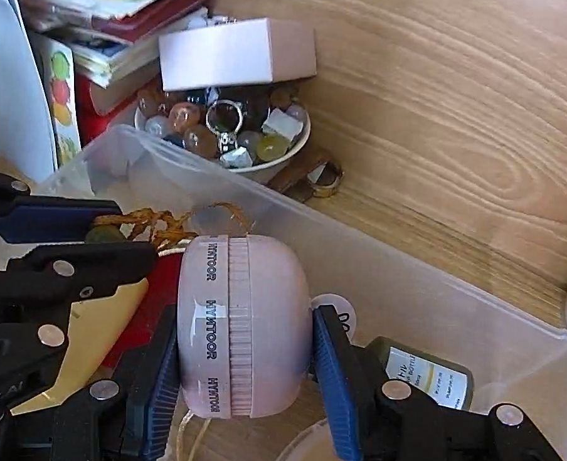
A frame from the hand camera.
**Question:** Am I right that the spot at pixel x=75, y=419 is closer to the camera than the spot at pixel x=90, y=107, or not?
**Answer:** yes

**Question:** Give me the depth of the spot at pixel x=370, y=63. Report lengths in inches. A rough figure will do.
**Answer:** 9 inches

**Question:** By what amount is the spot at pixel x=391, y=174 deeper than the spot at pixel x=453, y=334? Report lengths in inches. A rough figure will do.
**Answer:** 4 inches

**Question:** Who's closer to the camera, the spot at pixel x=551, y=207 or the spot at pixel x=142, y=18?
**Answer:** the spot at pixel x=142, y=18

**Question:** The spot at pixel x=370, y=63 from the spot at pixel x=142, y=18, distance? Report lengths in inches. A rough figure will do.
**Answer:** 6 inches

